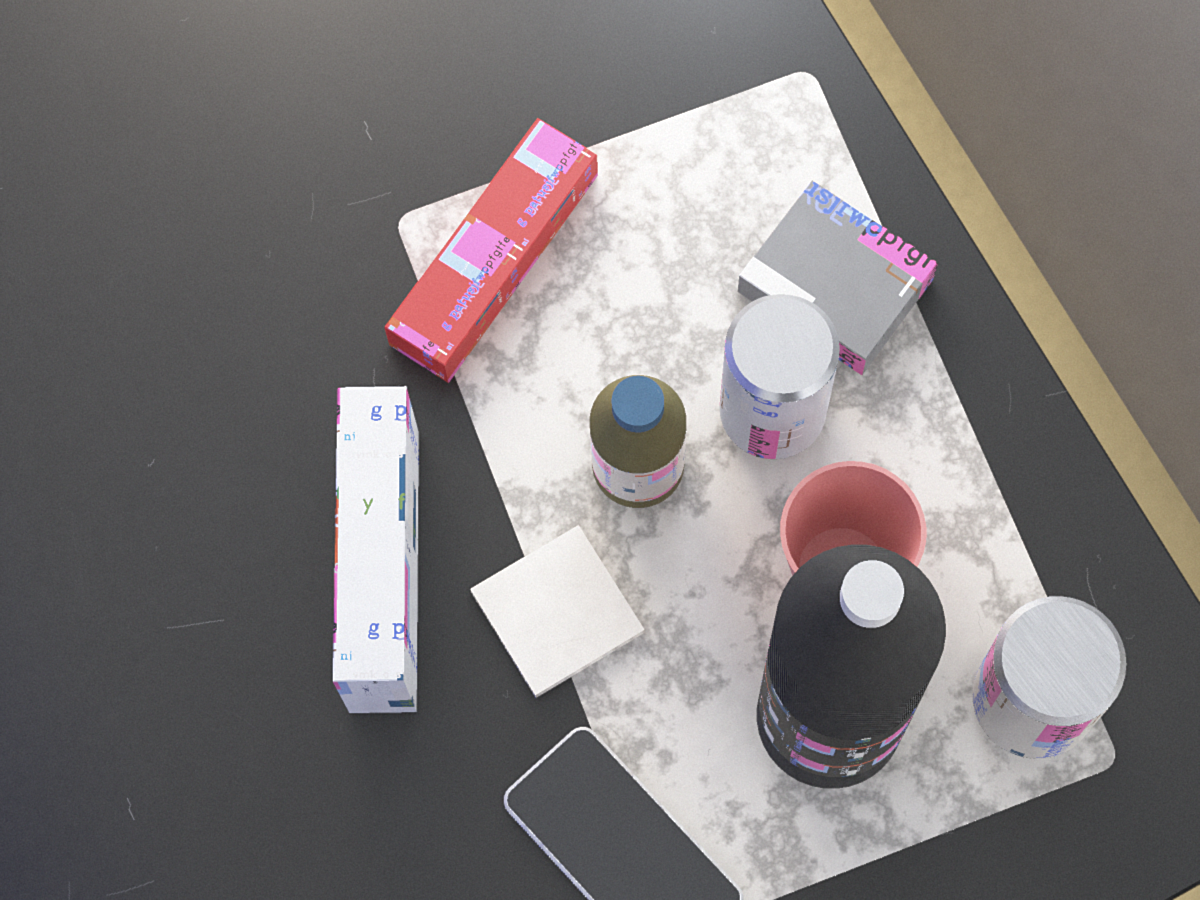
Prompt: Using depth, how far is the bottle at (638, 440) from the can at (1048, 677)?
Response: 0.27 m

Prompt: Between the spot at pixel (526, 259) and the box at (492, 250), how far is it?
Response: 0.02 m

Prompt: 3.2 m: is the bottle at (638, 440) farther than that from the camera? True or false?
Response: false

Prompt: How much farther into the scene does the box at (492, 250) lie than the spot at pixel (782, 674)?
Response: 0.26 m

Prompt: Does the can at (1048, 677) lie beyond 2 m of the camera? True or false?
Response: false

Prompt: The spot at pixel (526, 259) or the spot at pixel (1166, 10): which one is farther away from the camera?
Response: the spot at pixel (1166, 10)

